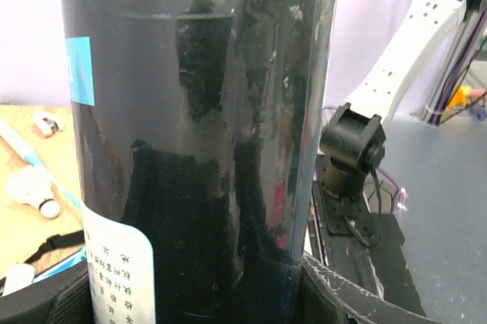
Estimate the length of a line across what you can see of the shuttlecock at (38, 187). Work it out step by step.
Actual span: about 5.2 cm
Opposite edges: (30, 204), (46, 174)
Apparent span = sqrt((46 - 30)^2 + (204 - 174)^2) = 34 px
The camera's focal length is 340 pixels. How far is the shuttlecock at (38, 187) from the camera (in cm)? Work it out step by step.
Depth = focal length * actual span / apparent span = 340 * 5.2 / 34 = 52.0 cm
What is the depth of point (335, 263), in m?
0.481
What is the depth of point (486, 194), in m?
0.589
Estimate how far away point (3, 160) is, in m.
0.635
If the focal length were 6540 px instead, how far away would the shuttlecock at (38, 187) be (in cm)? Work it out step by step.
Depth = focal length * actual span / apparent span = 6540 * 5.2 / 34 = 1000.2 cm
